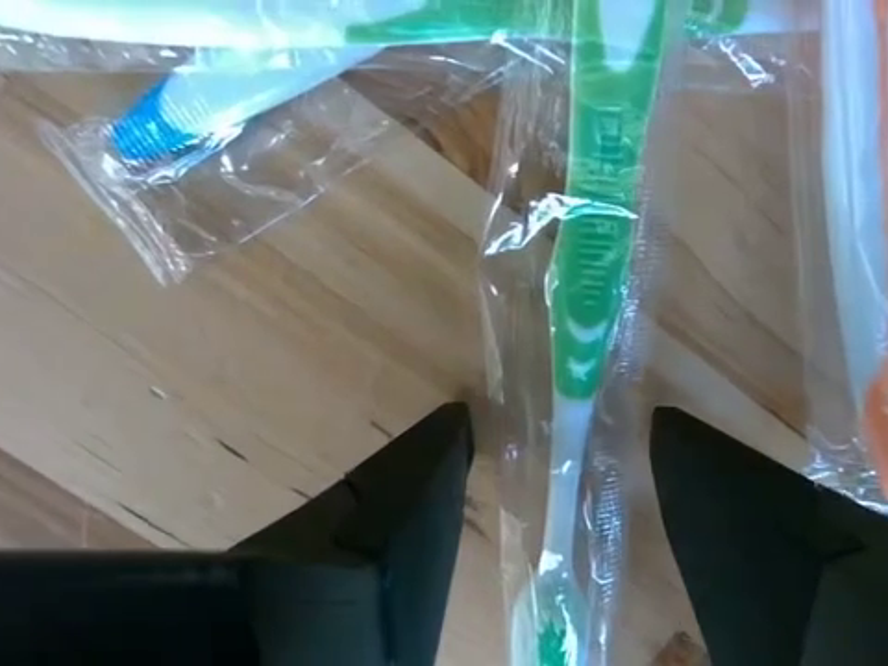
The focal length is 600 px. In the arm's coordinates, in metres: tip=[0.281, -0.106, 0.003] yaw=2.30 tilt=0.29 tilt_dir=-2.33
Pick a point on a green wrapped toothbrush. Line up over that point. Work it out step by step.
Green wrapped toothbrush: pixel (587, 317)
Going straight down, the gripper lands at: (562, 442)
Gap right in the picture ≈ 0.003 m
Gap up in the picture ≈ 0.023 m
Picture right, in the arm's axes = (cos(yaw), sin(yaw)) = (cos(2.30), sin(2.30)) = (-0.666, 0.746)
Picture up, in the arm's axes = (-sin(yaw), cos(yaw)) = (-0.746, -0.666)
Move = gap right × picture right + gap up × picture up = 0.003 × (-0.666, 0.746) + 0.023 × (-0.746, -0.666) = (-0.019, -0.013) m
Target = tip + move = (0.281, -0.106) + (-0.019, -0.013) = (0.262, -0.119) m
Distance to move = √((-0.019)² + (-0.013)²) = 0.023 m
Lined up before moving (within 0.02 m)? 0.023 ≥ 0.02, so no
